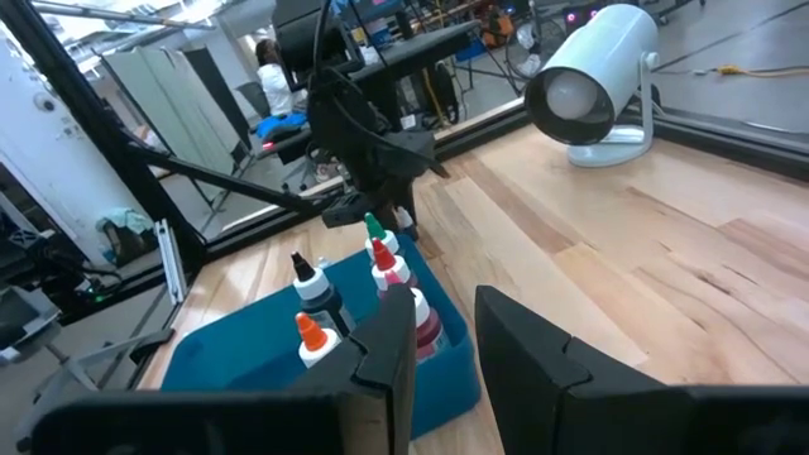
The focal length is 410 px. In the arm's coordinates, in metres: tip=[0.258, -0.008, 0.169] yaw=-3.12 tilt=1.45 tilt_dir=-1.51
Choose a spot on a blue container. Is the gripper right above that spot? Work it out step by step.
Blue container: at (237, 355)
Spot straight below the gripper: below the image
Gap right in the image ≈ -0.254 m
Gap up in the image ≈ 0.227 m
Image right, in the arm's axes = (cos(yaw), sin(yaw)) = (cos(-3.12), sin(-3.12)) = (-1.000, -0.022)
Image up, in the arm's axes = (-sin(yaw), cos(yaw)) = (0.022, -1.000)
Move = gap right × image right + gap up × image up = -0.254 × (-1.000, -0.022) + 0.227 × (0.022, -1.000) = (0.259, -0.221) m
Goal = tip + move = (0.258, -0.008) + (0.259, -0.221) = (0.517, -0.229) m
Length of the move = √(0.259² + (-0.221)²) = 0.340 m
Lined up (within 0.02 m)? 0.340 ≥ 0.02, so no
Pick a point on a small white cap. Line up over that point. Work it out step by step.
Small white cap: at (310, 288)
Spot straight below the gripper: below the image
Gap right in the image ≈ -0.129 m
Gap up in the image ≈ 0.193 m
Image right, in the arm's axes = (cos(yaw), sin(yaw)) = (cos(-3.12), sin(-3.12)) = (-1.000, -0.022)
Image up, in the arm's axes = (-sin(yaw), cos(yaw)) = (0.022, -1.000)
Move = gap right × image right + gap up × image up = -0.129 × (-1.000, -0.022) + 0.193 × (0.022, -1.000) = (0.133, -0.190) m
Goal = tip + move = (0.258, -0.008) + (0.133, -0.190) = (0.391, -0.198) m
Length of the move = √(0.133² + (-0.190)²) = 0.232 m
Lined up before moving (within 0.02 m)? 0.232 ≥ 0.02, so no
